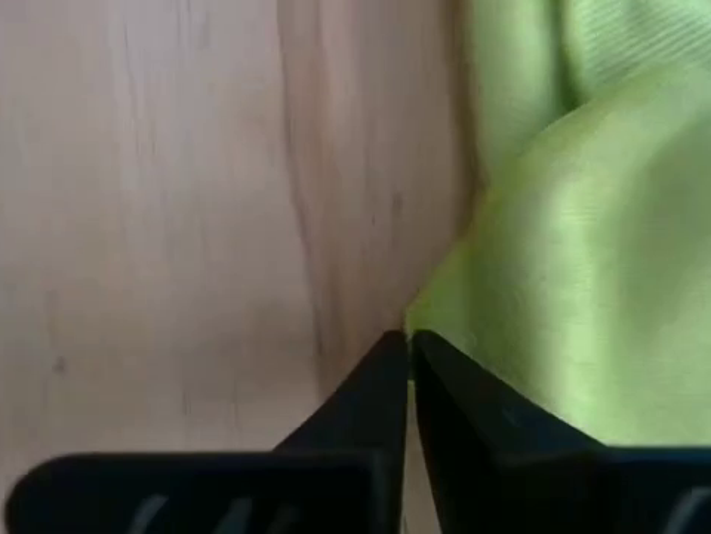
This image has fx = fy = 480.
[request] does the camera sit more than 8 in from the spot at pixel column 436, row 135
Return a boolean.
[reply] False
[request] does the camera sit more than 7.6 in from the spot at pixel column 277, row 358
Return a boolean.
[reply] False
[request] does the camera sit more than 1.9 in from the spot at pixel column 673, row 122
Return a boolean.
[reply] True
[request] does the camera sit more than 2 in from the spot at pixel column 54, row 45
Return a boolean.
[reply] True
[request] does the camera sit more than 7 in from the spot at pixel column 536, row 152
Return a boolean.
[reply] False
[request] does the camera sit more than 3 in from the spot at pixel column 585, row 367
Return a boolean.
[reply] True
